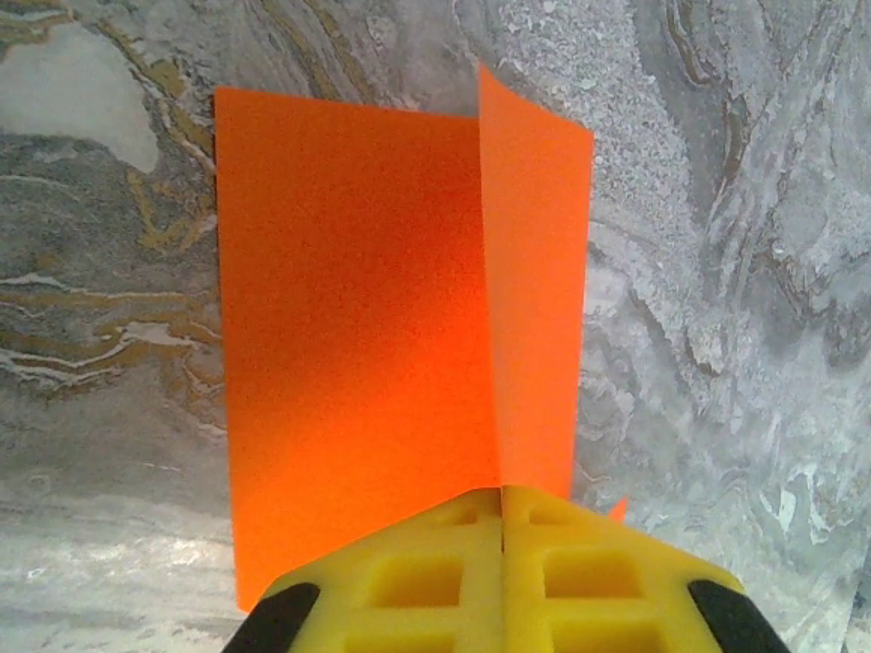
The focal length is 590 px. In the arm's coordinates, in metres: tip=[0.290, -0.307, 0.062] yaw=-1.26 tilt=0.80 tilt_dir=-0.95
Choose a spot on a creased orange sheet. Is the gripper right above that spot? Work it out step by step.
Creased orange sheet: at (402, 250)
Where the gripper would land: (349, 431)
Error right in the image: about 0.014 m
Error up in the image: about 0.037 m
Image right, in the arm's axes = (cos(yaw), sin(yaw)) = (cos(-1.26), sin(-1.26)) = (0.306, -0.952)
Image up, in the arm's axes = (-sin(yaw), cos(yaw)) = (0.952, 0.306)
Move = error right * image right + error up * image up = 0.014 * (0.306, -0.952) + 0.037 * (0.952, 0.306) = (0.040, -0.002) m
Target = tip + move = (0.290, -0.307) + (0.040, -0.002) = (0.330, -0.309) m
Distance to move = sqrt(0.040^2 + (-0.002)^2) = 0.040 m
Lined up (within 0.02 m)? 0.040 >= 0.02, so no
